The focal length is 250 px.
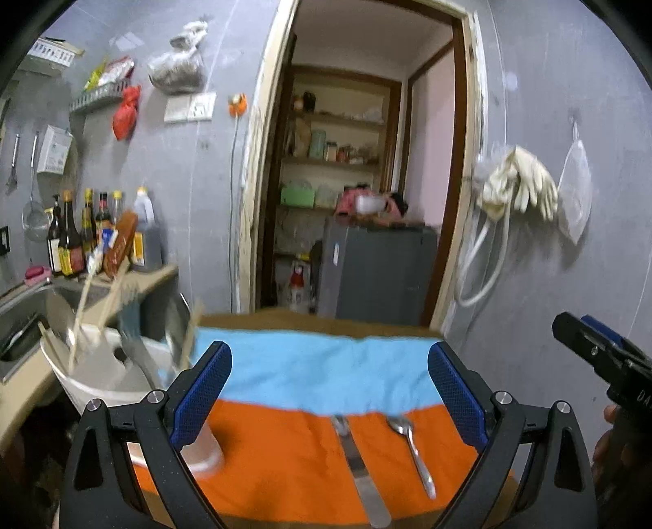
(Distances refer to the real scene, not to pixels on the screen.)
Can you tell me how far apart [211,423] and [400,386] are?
0.870 feet

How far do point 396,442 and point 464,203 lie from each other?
785 millimetres

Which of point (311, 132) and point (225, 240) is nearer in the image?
point (225, 240)

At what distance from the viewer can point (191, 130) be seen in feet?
1.88

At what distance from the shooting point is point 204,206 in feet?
2.15

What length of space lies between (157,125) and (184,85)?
6.22 inches

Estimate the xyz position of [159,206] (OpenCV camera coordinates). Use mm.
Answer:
(-526, -215, 633)

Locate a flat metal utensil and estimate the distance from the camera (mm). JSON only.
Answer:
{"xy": [359, 464], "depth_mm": 211}

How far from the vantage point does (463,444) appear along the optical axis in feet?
0.76

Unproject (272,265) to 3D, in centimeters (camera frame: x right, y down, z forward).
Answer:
(-45.2, -7.7, 204.3)

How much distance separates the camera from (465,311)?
2.775ft

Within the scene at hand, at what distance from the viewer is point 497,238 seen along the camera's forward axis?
724mm

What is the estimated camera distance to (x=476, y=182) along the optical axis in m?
0.66

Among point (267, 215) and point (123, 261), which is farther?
point (267, 215)

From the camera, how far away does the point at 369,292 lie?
119.3 cm

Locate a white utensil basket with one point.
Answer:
(110,378)

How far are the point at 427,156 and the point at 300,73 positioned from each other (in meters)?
1.24

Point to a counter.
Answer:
(24, 399)

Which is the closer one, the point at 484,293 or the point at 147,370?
the point at 147,370

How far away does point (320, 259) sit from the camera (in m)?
1.62

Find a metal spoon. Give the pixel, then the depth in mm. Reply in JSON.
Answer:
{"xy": [413, 447], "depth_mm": 231}

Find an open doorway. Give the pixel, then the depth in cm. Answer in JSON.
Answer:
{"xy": [359, 179], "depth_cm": 196.4}
